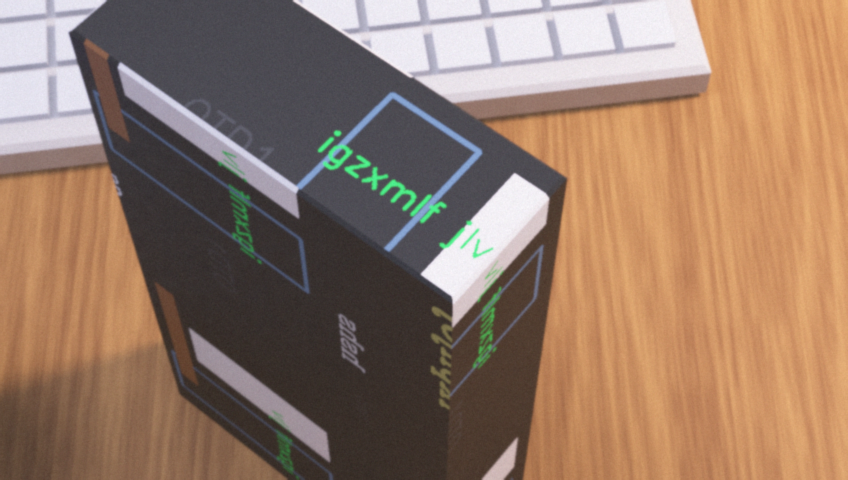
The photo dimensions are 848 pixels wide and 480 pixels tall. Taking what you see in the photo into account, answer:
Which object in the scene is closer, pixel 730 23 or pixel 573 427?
pixel 573 427

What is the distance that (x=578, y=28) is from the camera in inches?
19.04

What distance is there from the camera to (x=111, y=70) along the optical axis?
0.30m

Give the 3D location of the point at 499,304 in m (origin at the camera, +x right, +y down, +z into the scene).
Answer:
(0.014, 0.012, 0.294)

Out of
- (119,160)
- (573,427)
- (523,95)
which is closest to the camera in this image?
(119,160)

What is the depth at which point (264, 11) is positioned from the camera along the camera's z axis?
0.988ft

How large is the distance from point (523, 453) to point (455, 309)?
123 millimetres

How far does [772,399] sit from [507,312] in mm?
162

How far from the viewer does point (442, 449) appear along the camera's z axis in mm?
326

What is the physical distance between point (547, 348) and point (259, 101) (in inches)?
7.02

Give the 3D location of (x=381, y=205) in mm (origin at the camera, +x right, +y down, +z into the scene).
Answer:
(-8, -6, 279)

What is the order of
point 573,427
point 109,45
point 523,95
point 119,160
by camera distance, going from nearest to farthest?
point 109,45 → point 119,160 → point 573,427 → point 523,95

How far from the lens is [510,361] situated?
32.5cm

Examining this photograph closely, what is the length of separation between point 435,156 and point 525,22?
209mm

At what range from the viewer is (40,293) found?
0.46 m

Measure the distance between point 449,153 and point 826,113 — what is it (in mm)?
237

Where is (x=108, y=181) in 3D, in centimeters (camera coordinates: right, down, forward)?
(-9.5, -1.8, 47.5)

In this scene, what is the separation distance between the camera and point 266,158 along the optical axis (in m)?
0.28

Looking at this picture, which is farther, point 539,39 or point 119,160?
point 539,39

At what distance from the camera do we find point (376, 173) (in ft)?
0.93

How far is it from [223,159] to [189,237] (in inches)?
1.91

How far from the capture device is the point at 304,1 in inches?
19.24
